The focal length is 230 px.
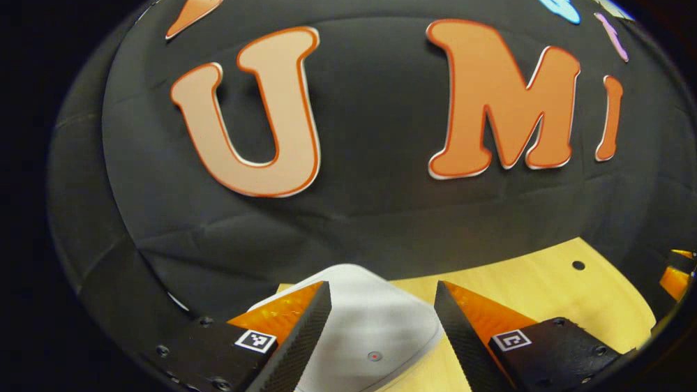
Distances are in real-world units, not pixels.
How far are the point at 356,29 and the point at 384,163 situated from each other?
276 mm

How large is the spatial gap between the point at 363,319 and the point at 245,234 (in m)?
0.371

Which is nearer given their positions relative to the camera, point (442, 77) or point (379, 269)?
point (442, 77)

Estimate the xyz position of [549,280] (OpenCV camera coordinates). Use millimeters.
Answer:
(619, 316, 441)

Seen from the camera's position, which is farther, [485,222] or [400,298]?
[485,222]

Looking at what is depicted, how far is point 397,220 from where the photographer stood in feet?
1.511

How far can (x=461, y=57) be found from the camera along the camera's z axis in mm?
262

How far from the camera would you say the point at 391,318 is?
0.805 feet

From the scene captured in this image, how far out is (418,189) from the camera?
41.6 cm

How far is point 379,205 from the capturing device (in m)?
0.439

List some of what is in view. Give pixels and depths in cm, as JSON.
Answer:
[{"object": "wooden desktop", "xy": [546, 286], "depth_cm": 42.9}, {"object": "garbage bin", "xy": [368, 345], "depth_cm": 21.0}, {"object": "white lid", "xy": [379, 317], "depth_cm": 25.0}]

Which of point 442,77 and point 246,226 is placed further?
point 246,226

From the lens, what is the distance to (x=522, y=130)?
1.037ft

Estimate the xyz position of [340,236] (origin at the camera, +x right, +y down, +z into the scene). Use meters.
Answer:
(-0.018, 0.101, 0.490)

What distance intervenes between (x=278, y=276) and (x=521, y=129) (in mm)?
741

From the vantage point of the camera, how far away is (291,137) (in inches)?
14.17

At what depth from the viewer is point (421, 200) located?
43.0 centimetres

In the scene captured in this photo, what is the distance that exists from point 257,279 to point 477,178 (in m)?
0.673
